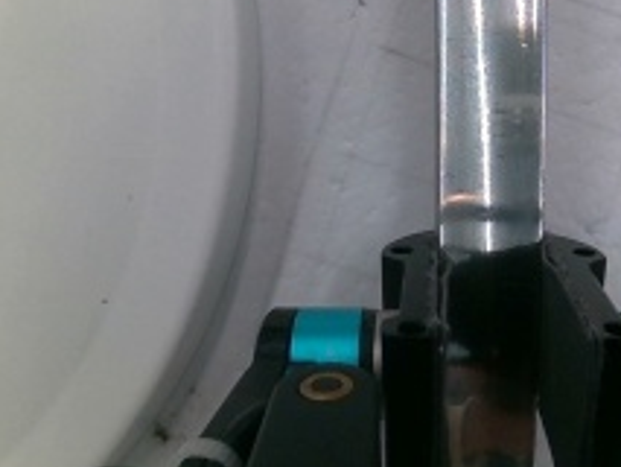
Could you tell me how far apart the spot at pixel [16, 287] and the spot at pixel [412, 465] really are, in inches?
around 2.9 in
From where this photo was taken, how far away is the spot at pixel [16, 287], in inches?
around 4.4 in
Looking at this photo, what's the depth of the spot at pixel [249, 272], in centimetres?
around 11.8 cm
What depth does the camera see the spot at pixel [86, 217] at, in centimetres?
around 11.0 cm
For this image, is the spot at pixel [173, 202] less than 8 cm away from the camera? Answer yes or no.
no
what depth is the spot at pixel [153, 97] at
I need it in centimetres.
around 10.7 cm
